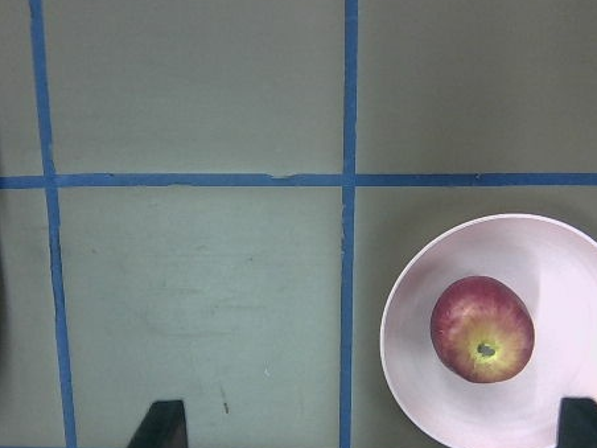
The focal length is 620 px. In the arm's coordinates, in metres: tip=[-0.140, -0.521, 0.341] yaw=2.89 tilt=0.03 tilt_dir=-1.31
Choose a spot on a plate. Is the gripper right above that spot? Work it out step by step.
Plate: at (572, 286)
Spot straight below the gripper: (357, 236)
Gap right in the image ≈ 0.170 m
Gap up in the image ≈ -0.041 m
Image right, in the arm's axes = (cos(yaw), sin(yaw)) = (cos(2.89), sin(2.89)) = (-0.969, 0.249)
Image up, in the arm's axes = (-sin(yaw), cos(yaw)) = (-0.249, -0.969)
Move = gap right · image right + gap up · image up = 0.170 · (-0.969, 0.249) + (-0.041) · (-0.249, -0.969) = (-0.155, 0.082) m
Target = tip + move = (-0.140, -0.521) + (-0.155, 0.082) = (-0.295, -0.439) m
Distance to move = √((-0.155)² + 0.082²) = 0.175 m
Lined up (within 0.02 m)? 0.175 ≥ 0.02, so no
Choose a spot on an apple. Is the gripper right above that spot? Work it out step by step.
Apple: at (481, 324)
Spot straight below the gripper: (357, 236)
Gap right in the image ≈ 0.085 m
Gap up in the image ≈ -0.054 m
Image right, in the arm's axes = (cos(yaw), sin(yaw)) = (cos(2.89), sin(2.89)) = (-0.969, 0.249)
Image up, in the arm's axes = (-sin(yaw), cos(yaw)) = (-0.249, -0.969)
Move = gap right · image right + gap up · image up = 0.085 · (-0.969, 0.249) + (-0.054) · (-0.249, -0.969) = (-0.069, 0.073) m
Target = tip + move = (-0.140, -0.521) + (-0.069, 0.073) = (-0.209, -0.448) m
Distance to move = √((-0.069)² + 0.073²) = 0.100 m
Lined up (within 0.02 m)? 0.100 ≥ 0.02, so no
